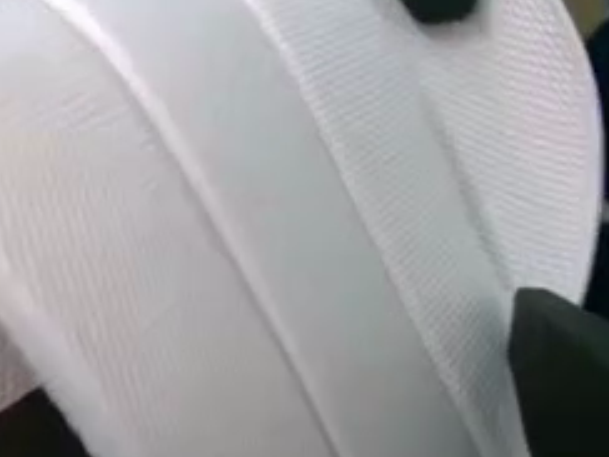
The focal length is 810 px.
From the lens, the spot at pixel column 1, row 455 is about 63 millimeters away.
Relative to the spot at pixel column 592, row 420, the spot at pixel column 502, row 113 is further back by 53 millimeters.
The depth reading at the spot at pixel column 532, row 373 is 96 millimeters.
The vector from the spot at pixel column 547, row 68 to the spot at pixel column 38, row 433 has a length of 108 millimeters.
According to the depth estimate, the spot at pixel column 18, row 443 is 66 millimeters from the camera.
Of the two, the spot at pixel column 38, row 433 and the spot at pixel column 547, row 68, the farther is the spot at pixel column 547, row 68.
